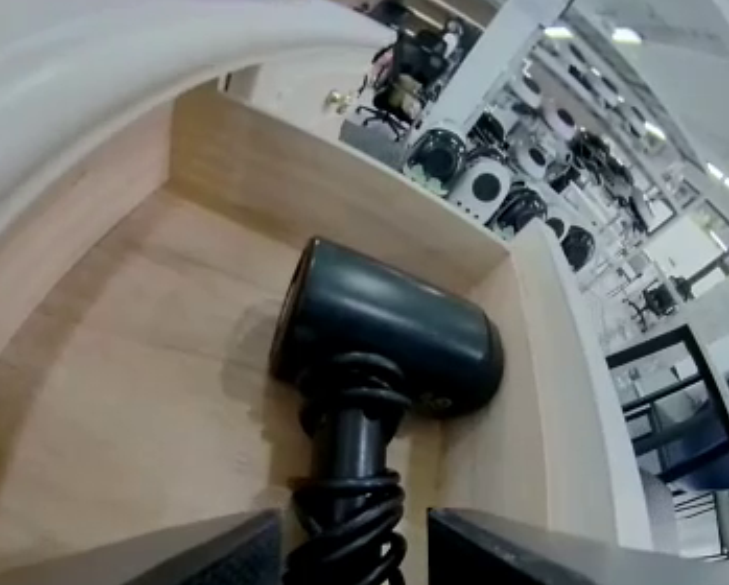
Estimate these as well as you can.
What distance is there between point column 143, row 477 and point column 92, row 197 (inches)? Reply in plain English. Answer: 6.0 inches or so.
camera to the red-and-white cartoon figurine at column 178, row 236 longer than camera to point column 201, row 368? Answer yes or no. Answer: I can't spot any red-and-white cartoon figurine.
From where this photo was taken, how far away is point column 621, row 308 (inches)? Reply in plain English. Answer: I'd estimate 135.6 inches.
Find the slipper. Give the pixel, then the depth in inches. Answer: I can't spot any slipper.
